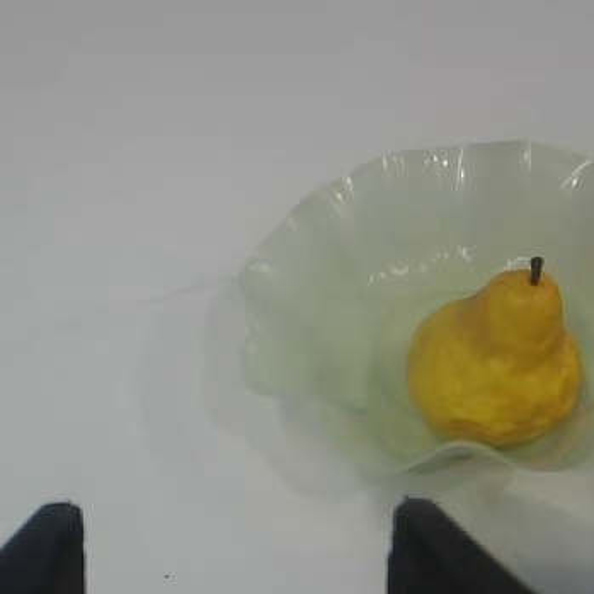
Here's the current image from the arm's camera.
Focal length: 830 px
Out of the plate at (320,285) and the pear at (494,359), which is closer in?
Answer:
The pear.
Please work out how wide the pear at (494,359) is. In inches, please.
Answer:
Around 2.8 inches.
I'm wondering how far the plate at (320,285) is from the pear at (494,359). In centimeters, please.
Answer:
Around 12.9 centimeters.
